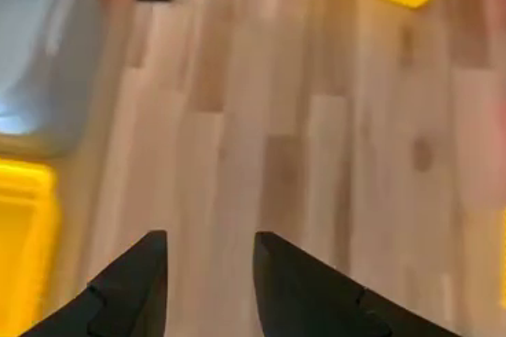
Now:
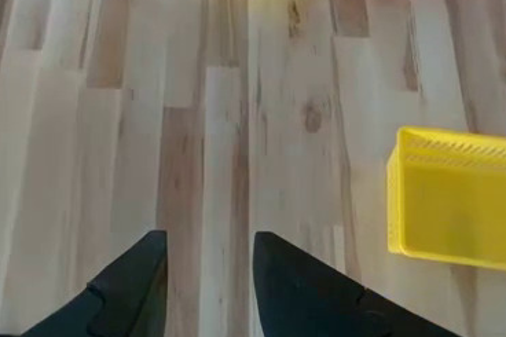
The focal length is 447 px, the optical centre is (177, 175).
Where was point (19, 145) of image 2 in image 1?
[120, 165]
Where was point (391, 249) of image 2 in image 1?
out of view
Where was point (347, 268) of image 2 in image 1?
[456, 323]
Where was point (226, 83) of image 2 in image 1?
[331, 113]
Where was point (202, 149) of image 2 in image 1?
[305, 181]
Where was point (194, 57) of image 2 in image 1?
[299, 83]
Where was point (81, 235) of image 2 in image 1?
[179, 262]
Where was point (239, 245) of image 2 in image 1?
hidden
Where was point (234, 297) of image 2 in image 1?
out of view
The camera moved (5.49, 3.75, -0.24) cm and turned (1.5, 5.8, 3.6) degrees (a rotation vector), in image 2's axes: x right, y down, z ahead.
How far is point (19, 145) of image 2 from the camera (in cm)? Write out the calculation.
Match in image 1: (120, 165)
Lens distortion: small
Without the rotation = (120, 165) rotated by (-1.5, -5.8, -3.6) degrees = (73, 182)
Disparity in x = 73 − 19 = 54 px
Pixels from centre = 73 − 177 = -104 px
Depth = (focal length × move right − pixels from centre × move ahead) ÷ disparity = (447 × 5.49 − (-104) × (-0.24)) ÷ 54 = (2454.03 − 24.96) ÷ 54 = 2429.07 ÷ 54 = 45.0 cm
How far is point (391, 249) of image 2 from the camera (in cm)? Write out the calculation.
Match in image 1: out of view, so can't triangulate
Depth by eye ≈ 40.5 cm
